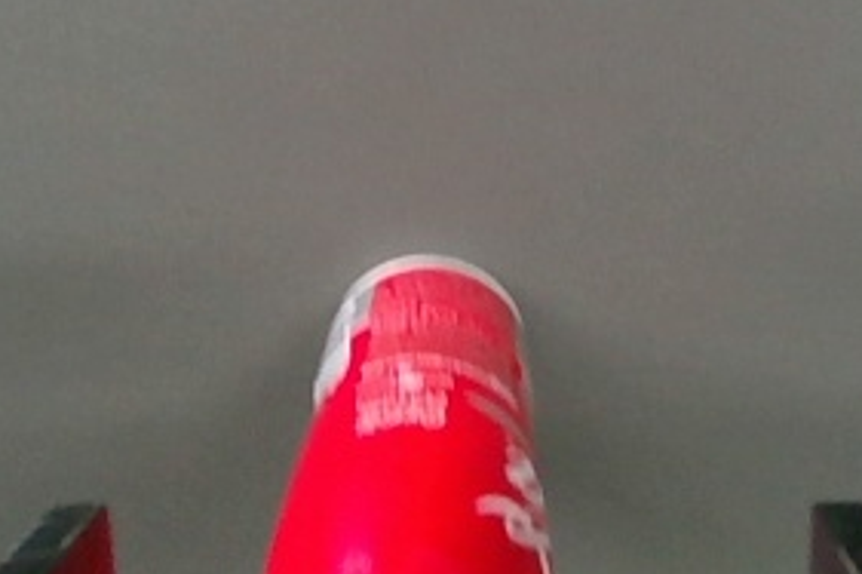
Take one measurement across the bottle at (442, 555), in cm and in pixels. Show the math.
Actual span ≈ 4.7 cm
Endpoints: (271, 555), (550, 555)
Apparent span = 550 − 271 = 279 px
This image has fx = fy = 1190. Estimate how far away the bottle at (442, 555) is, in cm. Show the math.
Distance = focal length × actual span / apparent span = 1190 × 4.7 / 279 = 20.0 cm
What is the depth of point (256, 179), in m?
0.30
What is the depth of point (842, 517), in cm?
13.0
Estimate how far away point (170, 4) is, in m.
0.29
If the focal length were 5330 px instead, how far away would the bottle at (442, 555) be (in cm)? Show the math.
Distance = focal length × actual span / apparent span = 5330 × 4.7 / 279 = 89.8 cm
